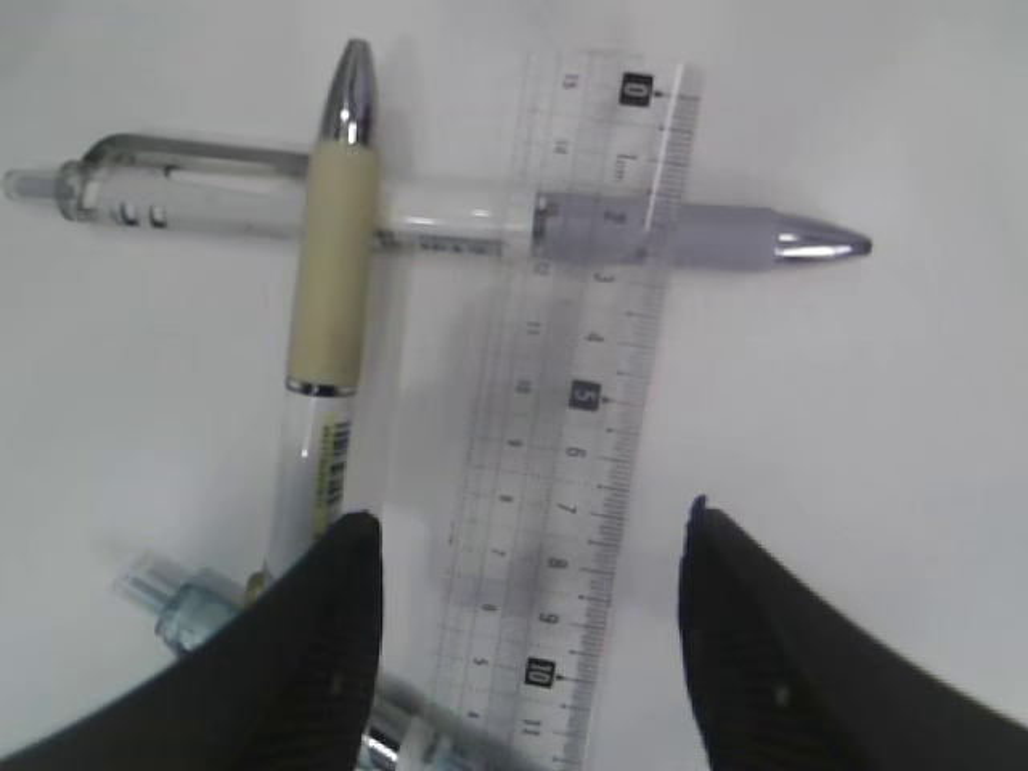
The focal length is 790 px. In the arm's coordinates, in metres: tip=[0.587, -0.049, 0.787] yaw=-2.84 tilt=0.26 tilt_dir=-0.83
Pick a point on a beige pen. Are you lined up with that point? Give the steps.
Beige pen: at (330, 304)
Going straight down, the gripper lands at: (542, 519)
Offset right in the image ≈ -0.033 m
Offset up in the image ≈ 0.040 m
Image right, in the arm's axes = (cos(yaw), sin(yaw)) = (cos(-2.84), sin(-2.84)) = (-0.955, -0.297)
Image up, in the arm's axes = (-sin(yaw), cos(yaw)) = (0.297, -0.955)
Move = offset right × image right + offset up × image up = -0.033 × (-0.955, -0.297) + 0.040 × (0.297, -0.955) = (0.043, -0.028) m
New position = tip + move = (0.587, -0.049) + (0.043, -0.028) = (0.630, -0.077) m
Distance to move = √(0.043² + (-0.028)²) = 0.051 m
Lined up (within 0.02 m)? 0.051 ≥ 0.02, so no
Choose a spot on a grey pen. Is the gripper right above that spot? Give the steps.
Grey pen: at (137, 180)
Going straight down, the gripper lands at: (542, 519)
Offset right in the image ≈ -0.070 m
Offset up in the image ≈ 0.060 m
Image right, in the arm's axes = (cos(yaw), sin(yaw)) = (cos(-2.84), sin(-2.84)) = (-0.955, -0.297)
Image up, in the arm's axes = (-sin(yaw), cos(yaw)) = (0.297, -0.955)
Move = offset right × image right + offset up × image up = -0.070 × (-0.955, -0.297) + 0.060 × (0.297, -0.955) = (0.085, -0.037) m
New position = tip + move = (0.587, -0.049) + (0.085, -0.037) = (0.672, -0.086) m
Distance to move = √(0.085² + (-0.037)²) = 0.093 m
Lined up (within 0.02 m)? 0.093 ≥ 0.02, so no
